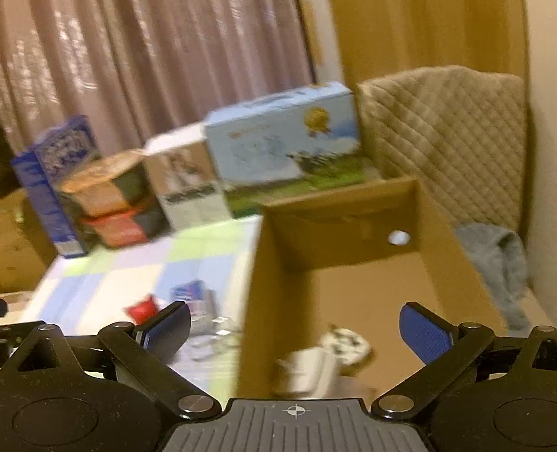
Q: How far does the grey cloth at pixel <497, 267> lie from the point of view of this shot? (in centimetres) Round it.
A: Roughly 67 centimetres.
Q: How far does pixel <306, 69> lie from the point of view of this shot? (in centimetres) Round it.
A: Roughly 137 centimetres.
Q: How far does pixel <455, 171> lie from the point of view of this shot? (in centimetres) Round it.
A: Roughly 70 centimetres.
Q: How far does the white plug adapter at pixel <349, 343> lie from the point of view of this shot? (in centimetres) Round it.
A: Roughly 36 centimetres.
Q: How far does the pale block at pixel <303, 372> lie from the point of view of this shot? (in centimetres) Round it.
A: Roughly 32 centimetres.
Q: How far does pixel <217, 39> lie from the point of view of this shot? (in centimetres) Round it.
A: Roughly 132 centimetres.
